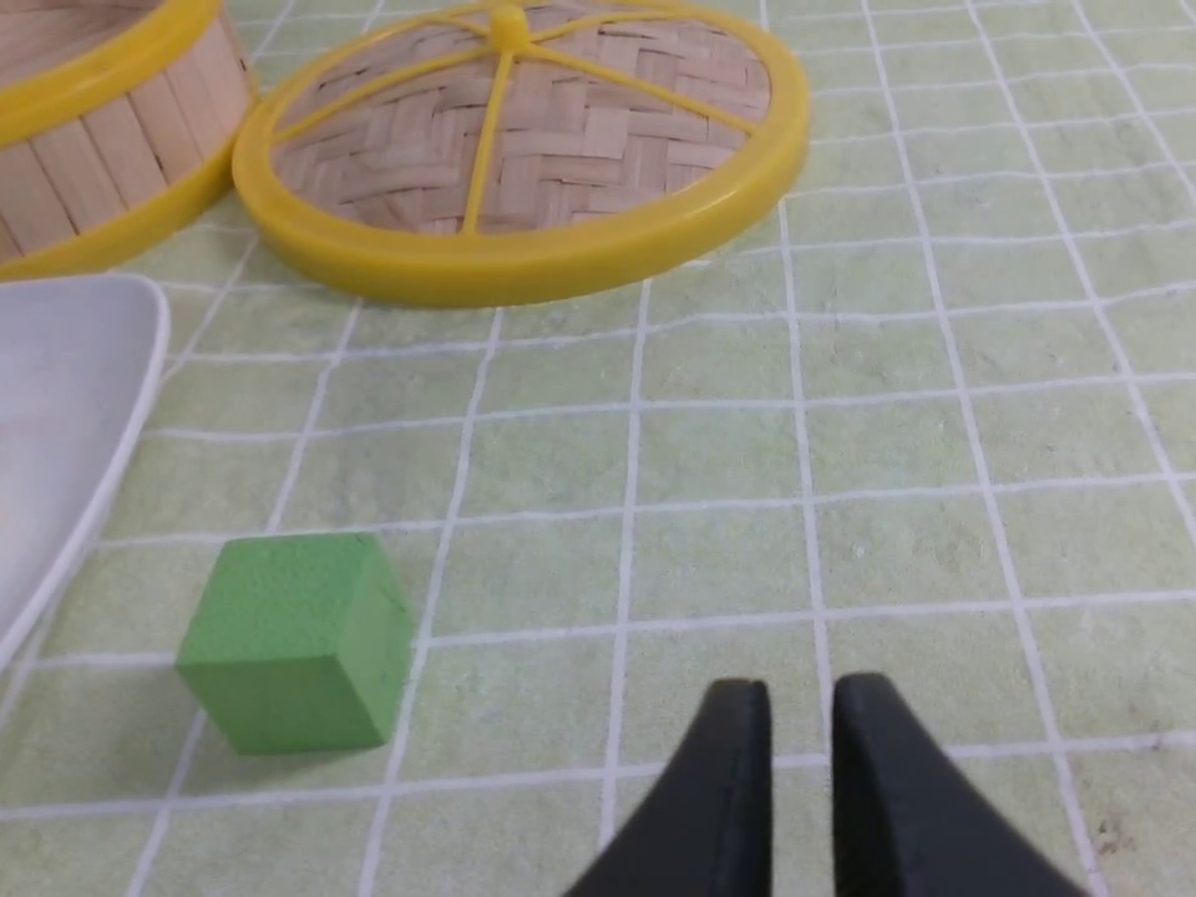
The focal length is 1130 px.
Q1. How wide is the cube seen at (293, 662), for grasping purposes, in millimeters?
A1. 51 millimetres.

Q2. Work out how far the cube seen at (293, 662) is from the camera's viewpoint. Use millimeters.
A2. 231 millimetres.

